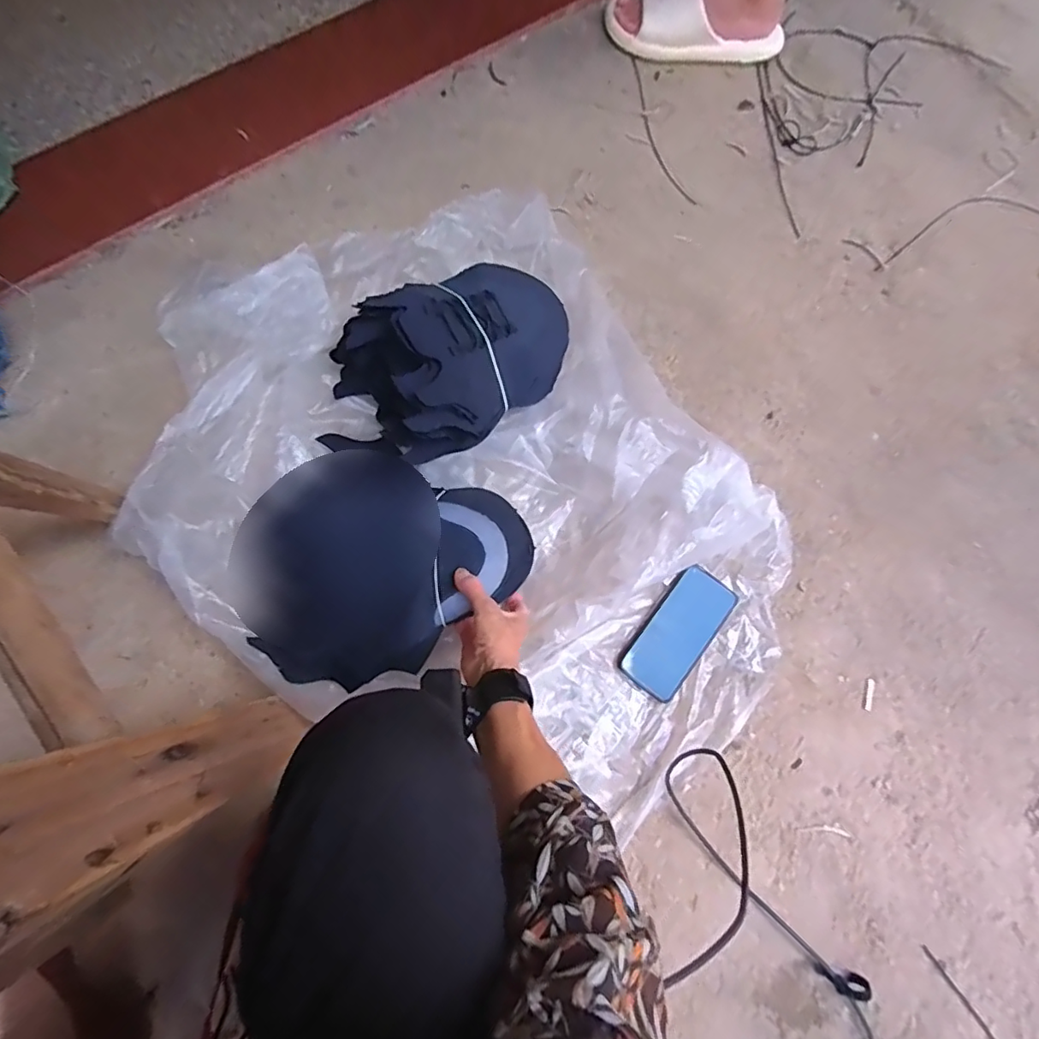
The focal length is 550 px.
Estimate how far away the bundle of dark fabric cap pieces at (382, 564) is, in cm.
62.9
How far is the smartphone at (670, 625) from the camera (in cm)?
67.1
